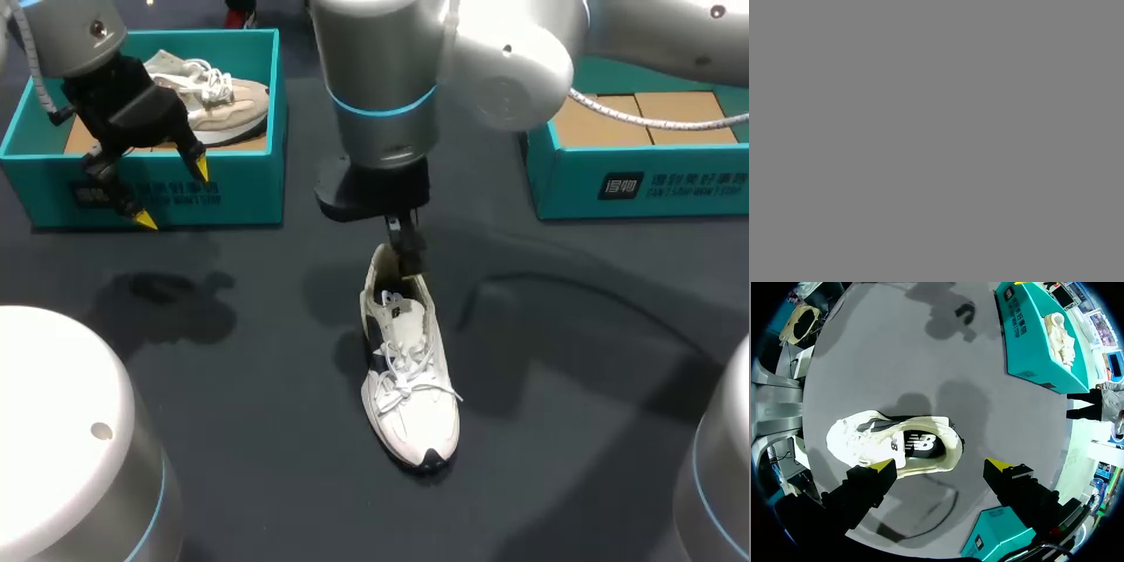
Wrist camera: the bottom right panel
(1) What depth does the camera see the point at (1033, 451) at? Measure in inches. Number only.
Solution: 11.3
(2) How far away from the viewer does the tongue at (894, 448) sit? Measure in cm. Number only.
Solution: 17.1
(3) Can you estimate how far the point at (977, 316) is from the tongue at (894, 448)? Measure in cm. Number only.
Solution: 37.4
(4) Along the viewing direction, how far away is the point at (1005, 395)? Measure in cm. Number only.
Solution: 26.7
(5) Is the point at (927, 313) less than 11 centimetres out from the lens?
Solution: No
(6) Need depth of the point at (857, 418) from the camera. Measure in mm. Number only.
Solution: 201
